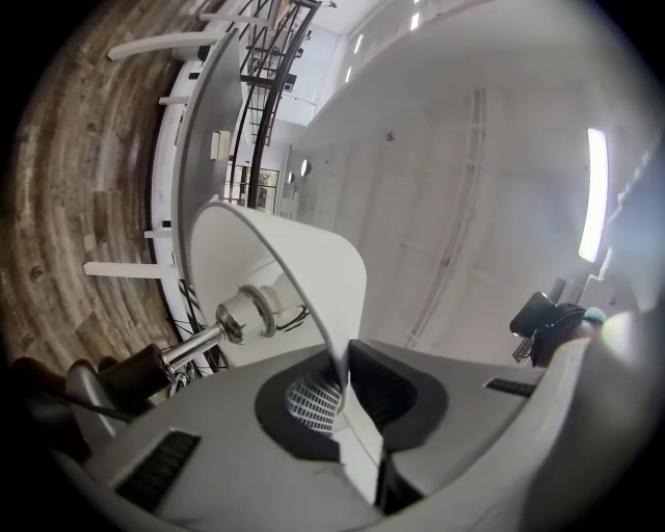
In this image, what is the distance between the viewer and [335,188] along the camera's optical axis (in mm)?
3804

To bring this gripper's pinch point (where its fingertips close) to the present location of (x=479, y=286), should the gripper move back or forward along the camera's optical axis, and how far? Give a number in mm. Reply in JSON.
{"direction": "forward", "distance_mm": 1512}

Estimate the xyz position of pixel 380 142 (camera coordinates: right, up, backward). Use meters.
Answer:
(0.872, 2.383, -2.543)

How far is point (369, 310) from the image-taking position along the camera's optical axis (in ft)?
10.797

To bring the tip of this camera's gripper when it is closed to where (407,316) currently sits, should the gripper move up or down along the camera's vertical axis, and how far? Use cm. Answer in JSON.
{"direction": "down", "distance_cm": 85.7}

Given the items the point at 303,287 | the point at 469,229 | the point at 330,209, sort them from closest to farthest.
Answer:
1. the point at 303,287
2. the point at 469,229
3. the point at 330,209

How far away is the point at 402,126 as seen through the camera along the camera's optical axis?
2.115 meters

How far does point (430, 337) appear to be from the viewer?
86.65 inches

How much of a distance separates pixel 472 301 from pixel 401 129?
302.3cm

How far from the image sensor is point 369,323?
330.3 centimetres

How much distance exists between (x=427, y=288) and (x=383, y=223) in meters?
1.388

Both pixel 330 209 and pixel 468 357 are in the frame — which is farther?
pixel 330 209

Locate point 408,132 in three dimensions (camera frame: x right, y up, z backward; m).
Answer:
(1.247, 2.273, -2.068)

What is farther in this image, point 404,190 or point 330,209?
point 330,209

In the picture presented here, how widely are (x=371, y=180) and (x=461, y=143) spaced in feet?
5.729

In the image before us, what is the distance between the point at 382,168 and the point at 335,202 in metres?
1.541

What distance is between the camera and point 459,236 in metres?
1.790

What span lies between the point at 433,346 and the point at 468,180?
253.9 cm

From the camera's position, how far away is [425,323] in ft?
7.486

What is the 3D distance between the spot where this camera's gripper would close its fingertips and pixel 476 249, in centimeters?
237.4

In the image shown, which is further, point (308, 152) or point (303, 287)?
point (308, 152)

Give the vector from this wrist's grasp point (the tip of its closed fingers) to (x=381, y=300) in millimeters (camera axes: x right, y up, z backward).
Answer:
(903, -662, -2897)

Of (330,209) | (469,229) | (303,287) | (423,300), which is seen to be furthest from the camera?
(330,209)

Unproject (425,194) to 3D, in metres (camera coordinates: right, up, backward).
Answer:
(1.378, 1.082, -2.111)

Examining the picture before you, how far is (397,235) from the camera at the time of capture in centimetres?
261.9

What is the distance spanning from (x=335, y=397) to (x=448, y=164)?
9.077 feet

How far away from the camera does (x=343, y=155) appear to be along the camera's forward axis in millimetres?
3412
